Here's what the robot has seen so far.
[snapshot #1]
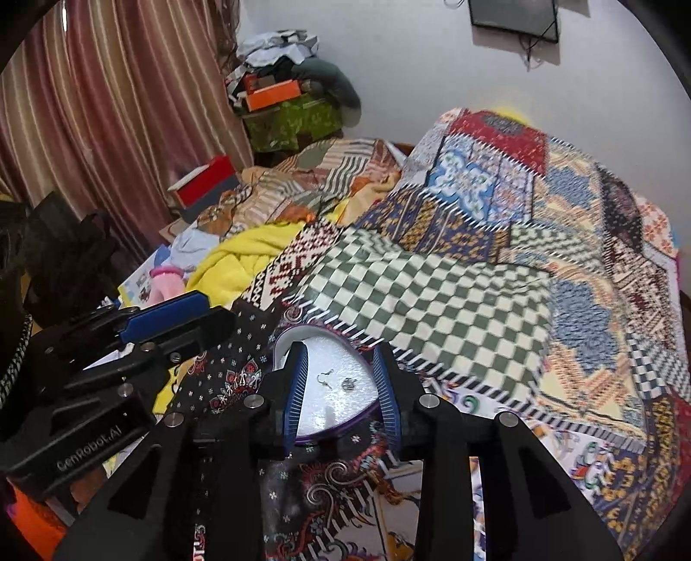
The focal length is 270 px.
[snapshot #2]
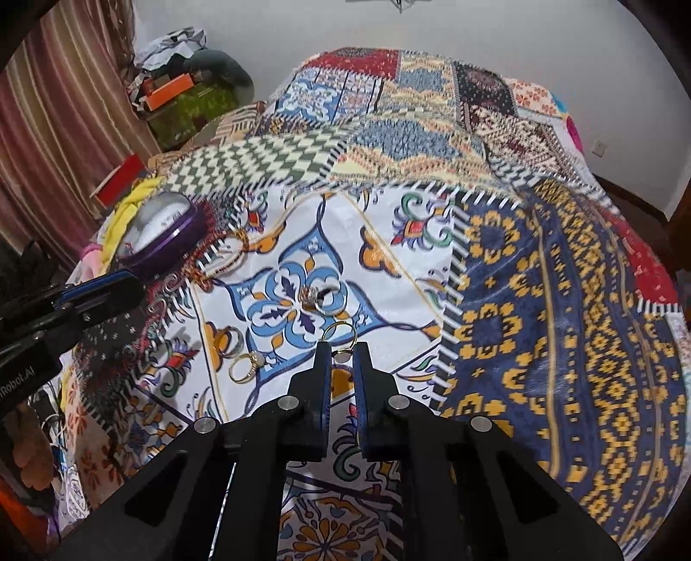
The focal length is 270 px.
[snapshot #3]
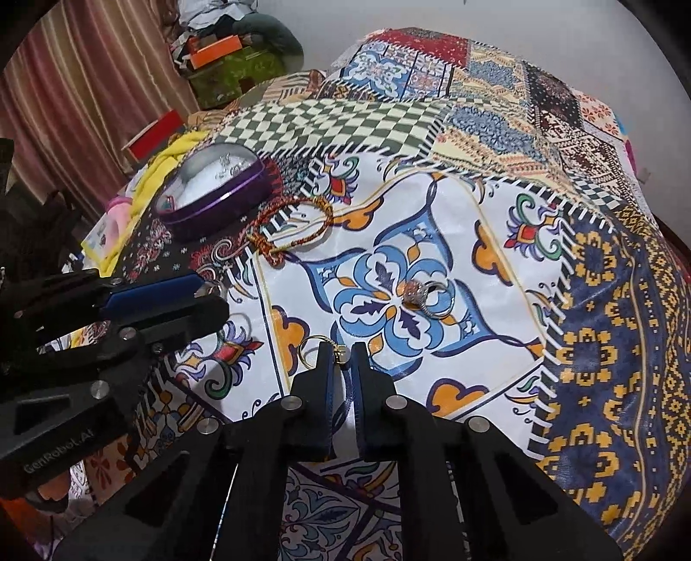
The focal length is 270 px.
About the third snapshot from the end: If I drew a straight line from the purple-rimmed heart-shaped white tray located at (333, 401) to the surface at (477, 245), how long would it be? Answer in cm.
30.6

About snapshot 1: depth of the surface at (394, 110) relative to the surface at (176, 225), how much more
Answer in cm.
21.6

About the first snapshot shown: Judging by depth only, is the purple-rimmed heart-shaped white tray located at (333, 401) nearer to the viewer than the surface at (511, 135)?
yes

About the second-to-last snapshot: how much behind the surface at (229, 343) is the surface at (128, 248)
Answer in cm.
5.0

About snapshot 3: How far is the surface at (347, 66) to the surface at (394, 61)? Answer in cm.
10.5

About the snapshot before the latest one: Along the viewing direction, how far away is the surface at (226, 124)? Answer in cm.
87.1

